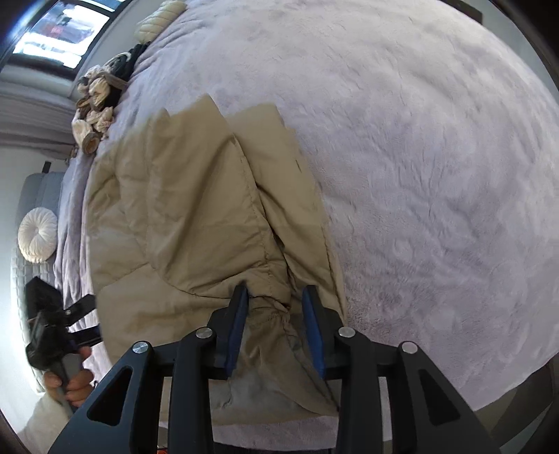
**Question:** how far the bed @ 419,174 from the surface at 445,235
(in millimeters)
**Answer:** Estimated: 49 mm.

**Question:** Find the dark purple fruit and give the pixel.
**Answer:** I can't spot any dark purple fruit.

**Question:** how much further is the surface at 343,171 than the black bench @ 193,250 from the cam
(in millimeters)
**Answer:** I can't see the black bench here.

